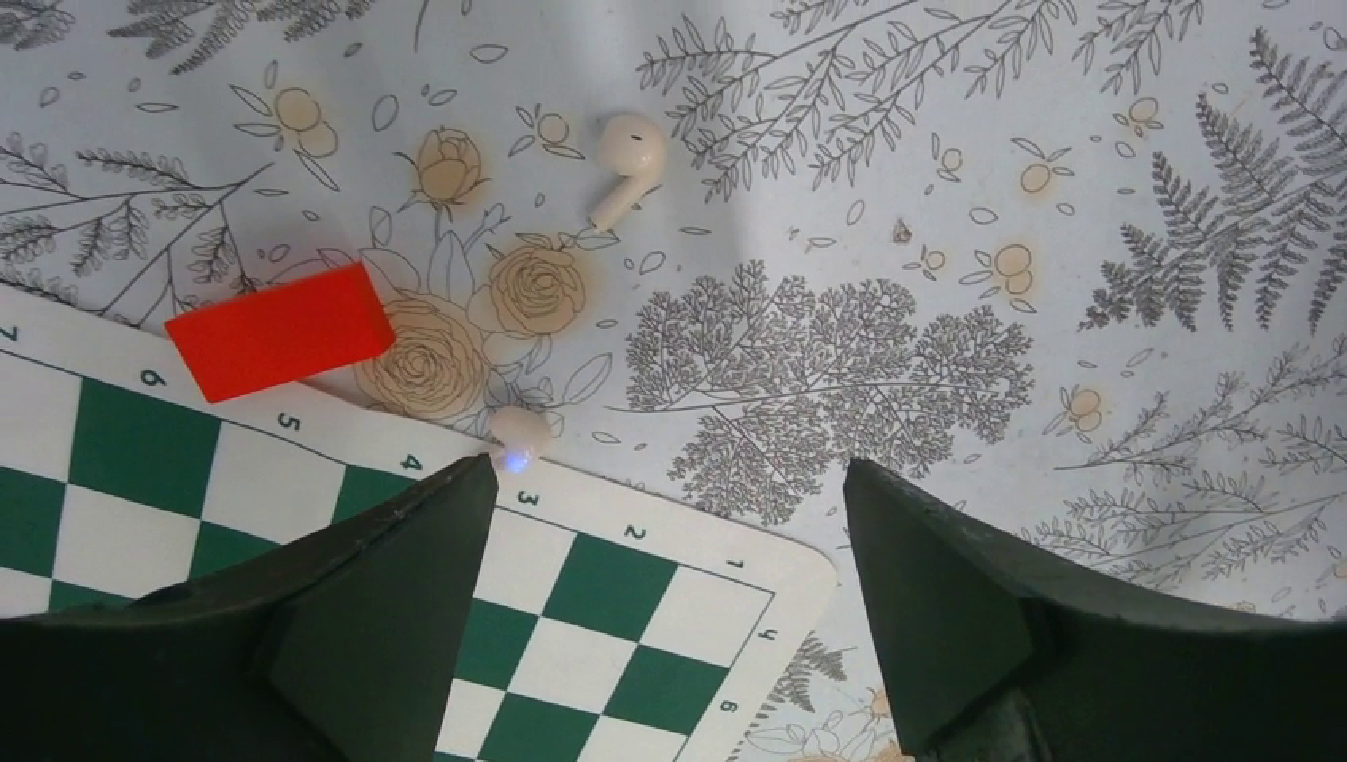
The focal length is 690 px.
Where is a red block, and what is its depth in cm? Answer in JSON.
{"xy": [305, 326], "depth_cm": 17.9}
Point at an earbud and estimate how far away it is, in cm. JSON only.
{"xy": [632, 150], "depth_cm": 17.5}
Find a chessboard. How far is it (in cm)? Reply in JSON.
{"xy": [647, 604], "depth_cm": 24.0}
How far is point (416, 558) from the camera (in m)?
0.105
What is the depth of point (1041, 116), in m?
0.189
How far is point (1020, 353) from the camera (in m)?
0.217
